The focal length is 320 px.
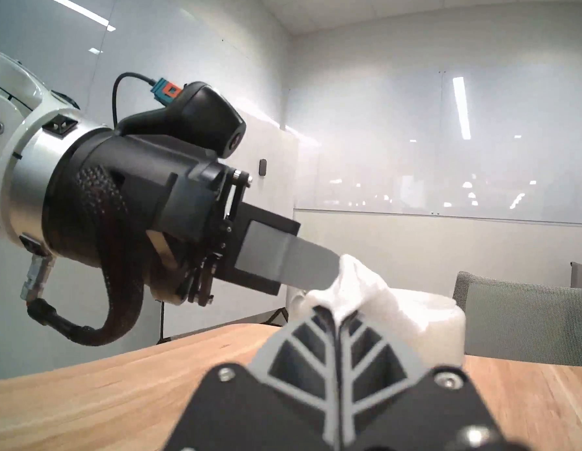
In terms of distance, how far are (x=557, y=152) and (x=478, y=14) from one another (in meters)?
1.351

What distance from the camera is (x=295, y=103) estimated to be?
123.02 inches

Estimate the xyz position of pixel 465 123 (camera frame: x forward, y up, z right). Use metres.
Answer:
(2.261, 0.805, 1.341)

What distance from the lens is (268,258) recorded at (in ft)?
0.526

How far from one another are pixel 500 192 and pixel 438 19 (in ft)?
5.286

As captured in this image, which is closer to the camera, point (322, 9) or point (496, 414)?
point (496, 414)

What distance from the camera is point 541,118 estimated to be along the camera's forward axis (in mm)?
1962

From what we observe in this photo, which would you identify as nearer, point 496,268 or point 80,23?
point 80,23

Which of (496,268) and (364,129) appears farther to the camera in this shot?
(364,129)

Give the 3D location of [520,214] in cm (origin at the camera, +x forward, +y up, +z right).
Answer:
(200.5, 7.8, 163.1)

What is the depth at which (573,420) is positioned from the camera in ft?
1.145

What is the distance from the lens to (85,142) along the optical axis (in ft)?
0.494

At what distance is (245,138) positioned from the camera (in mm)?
2265

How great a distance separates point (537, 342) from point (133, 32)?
2.413 metres

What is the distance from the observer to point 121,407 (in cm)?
40.4

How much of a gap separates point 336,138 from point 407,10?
1298 millimetres

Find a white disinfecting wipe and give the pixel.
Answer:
(367, 293)

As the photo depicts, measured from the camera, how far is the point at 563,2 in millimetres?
1857
